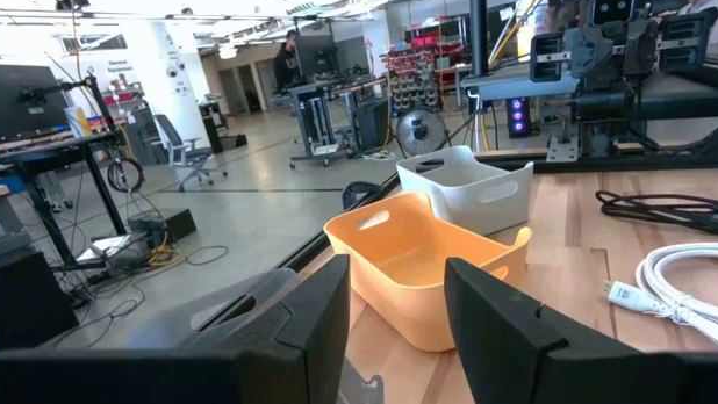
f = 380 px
Tell me the distance from the camera to point (332, 341). Reply in plain English.
Answer: The depth at point (332, 341) is 80mm.
depth of point (358, 282)
Reply in plain English.
Answer: Relative to the camera, point (358, 282) sits at a depth of 371mm.
does the camera sit more than 120mm from point (430, 394)
Yes or no?
Answer: yes
Tell me which of point (554, 337) and point (0, 269) is more distant from the lens. Reply in plain English.
Answer: Comparing point (0, 269) and point (554, 337), the more distant object is point (0, 269).
Say the depth of point (224, 305). Reply in plain English.
Answer: From the viewpoint of this photo, point (224, 305) is 345mm away.
If I drew a straight line from point (224, 305) to point (0, 269), how long would it be? Reply in plain English.
Answer: Point (224, 305) and point (0, 269) are 2400mm apart.
Can you measure point (358, 282) to point (16, 255)? Reply in plain English.
Answer: The straight-line distance between point (358, 282) and point (16, 255) is 2564mm.
